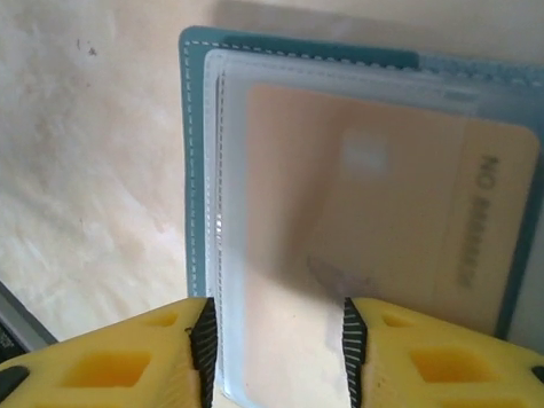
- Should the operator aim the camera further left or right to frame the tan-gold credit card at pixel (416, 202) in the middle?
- right
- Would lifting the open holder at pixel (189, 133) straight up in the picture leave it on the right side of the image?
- no
